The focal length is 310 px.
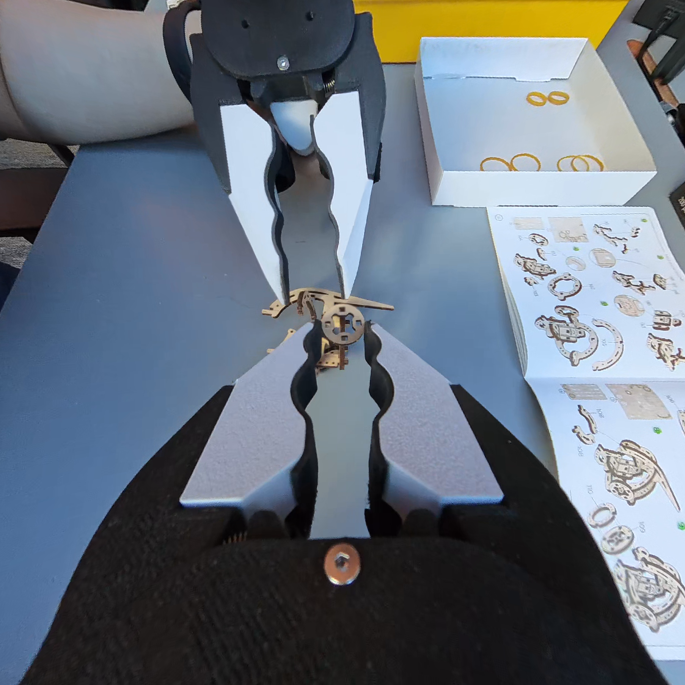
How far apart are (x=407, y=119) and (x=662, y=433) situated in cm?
33.5

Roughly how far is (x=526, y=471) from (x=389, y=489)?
3.1cm

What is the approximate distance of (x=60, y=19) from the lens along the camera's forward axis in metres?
0.23

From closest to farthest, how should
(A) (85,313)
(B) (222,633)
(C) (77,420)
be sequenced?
(B) (222,633) < (C) (77,420) < (A) (85,313)

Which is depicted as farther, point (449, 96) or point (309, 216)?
point (449, 96)

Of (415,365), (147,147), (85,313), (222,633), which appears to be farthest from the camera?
(147,147)

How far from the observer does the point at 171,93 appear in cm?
25.1

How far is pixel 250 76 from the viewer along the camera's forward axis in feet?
0.50

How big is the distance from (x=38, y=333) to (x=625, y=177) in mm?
457

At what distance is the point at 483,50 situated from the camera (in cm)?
31.5

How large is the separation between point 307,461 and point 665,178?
0.41 metres

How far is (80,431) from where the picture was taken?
19.7 centimetres

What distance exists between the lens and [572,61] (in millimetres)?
321

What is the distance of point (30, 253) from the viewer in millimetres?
251

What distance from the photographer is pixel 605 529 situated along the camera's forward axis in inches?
6.54

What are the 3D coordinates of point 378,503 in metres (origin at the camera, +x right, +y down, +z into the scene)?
(0.021, 0.095, 0.177)

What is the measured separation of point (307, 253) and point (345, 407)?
0.424 ft

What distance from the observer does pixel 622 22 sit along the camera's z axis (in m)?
0.38

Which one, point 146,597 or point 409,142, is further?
point 409,142

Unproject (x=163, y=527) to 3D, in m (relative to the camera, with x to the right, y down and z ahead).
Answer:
(-0.034, 0.036, 0.059)

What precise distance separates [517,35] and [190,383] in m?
0.47

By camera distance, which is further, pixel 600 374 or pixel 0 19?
pixel 0 19

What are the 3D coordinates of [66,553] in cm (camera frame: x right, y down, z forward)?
(-15.5, 11.8, 17.1)
